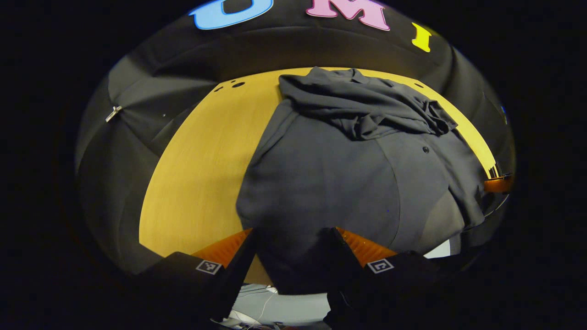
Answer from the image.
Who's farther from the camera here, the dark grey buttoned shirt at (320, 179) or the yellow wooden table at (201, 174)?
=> the yellow wooden table
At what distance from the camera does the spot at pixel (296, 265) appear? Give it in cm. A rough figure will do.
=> 12 centimetres
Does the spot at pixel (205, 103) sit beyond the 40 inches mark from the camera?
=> no
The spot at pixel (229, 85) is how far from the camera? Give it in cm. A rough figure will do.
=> 49 centimetres
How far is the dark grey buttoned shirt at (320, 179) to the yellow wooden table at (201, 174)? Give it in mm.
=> 195 millimetres
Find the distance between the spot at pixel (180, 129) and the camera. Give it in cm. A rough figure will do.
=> 33 centimetres
